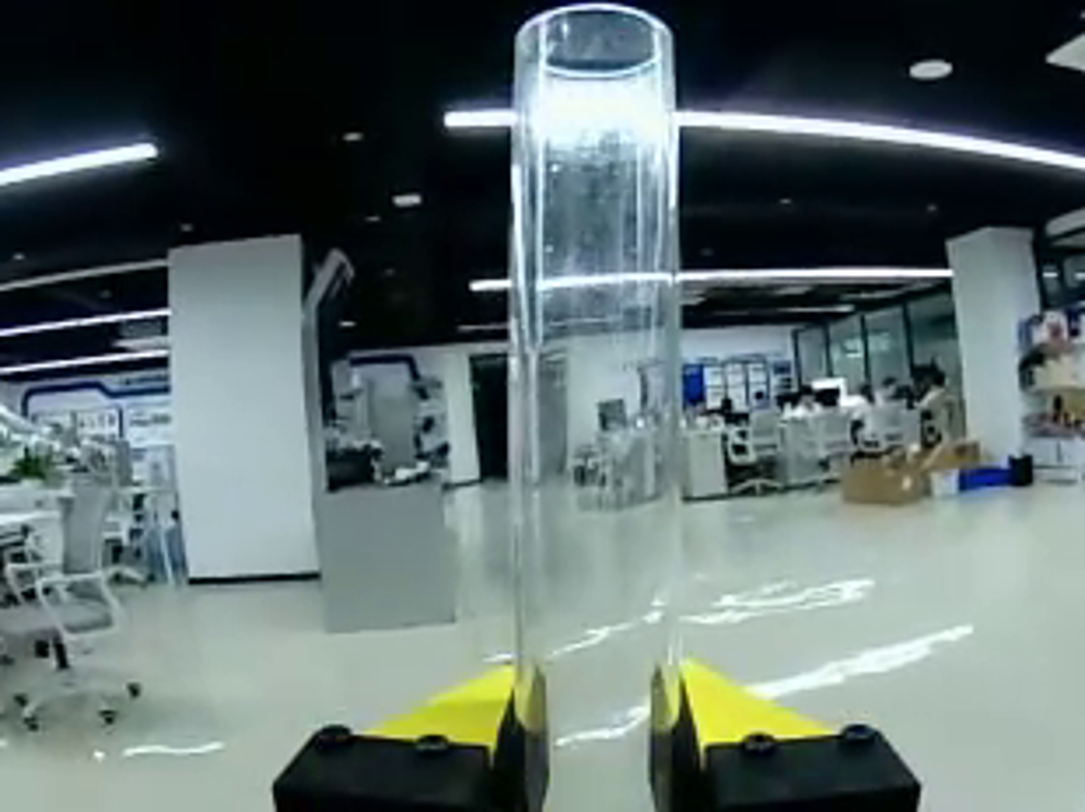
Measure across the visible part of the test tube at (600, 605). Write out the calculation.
True size: about 2.0 cm
Edges: (516, 605), (670, 605)
Apparent size = 670 - 516 = 154 px
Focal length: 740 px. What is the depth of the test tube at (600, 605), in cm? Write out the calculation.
Depth = focal length * true size / apparent size = 740 * 2.0 / 154 = 9.6 cm
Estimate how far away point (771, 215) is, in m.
5.801
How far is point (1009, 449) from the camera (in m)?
6.116
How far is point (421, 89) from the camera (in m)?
3.474
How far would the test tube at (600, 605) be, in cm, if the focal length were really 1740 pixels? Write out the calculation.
Depth = focal length * true size / apparent size = 1740 * 2.0 / 154 = 22.6 cm
